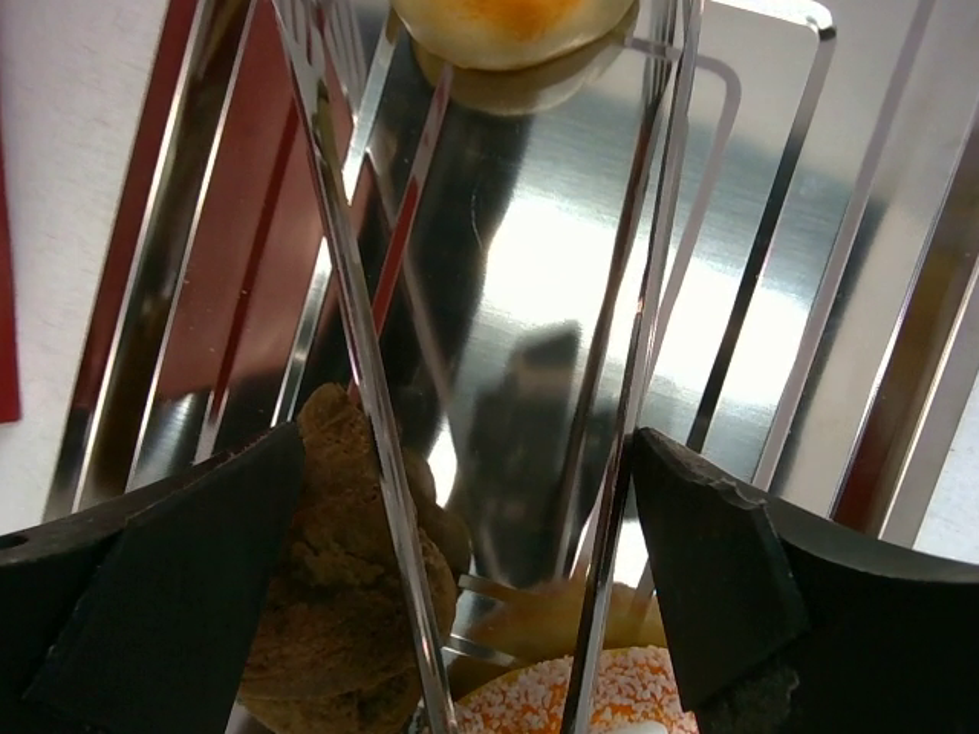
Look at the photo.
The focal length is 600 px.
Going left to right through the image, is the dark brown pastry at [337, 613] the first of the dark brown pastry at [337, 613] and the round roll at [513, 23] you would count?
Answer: yes
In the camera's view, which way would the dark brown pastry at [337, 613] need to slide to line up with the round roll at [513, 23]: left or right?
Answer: right
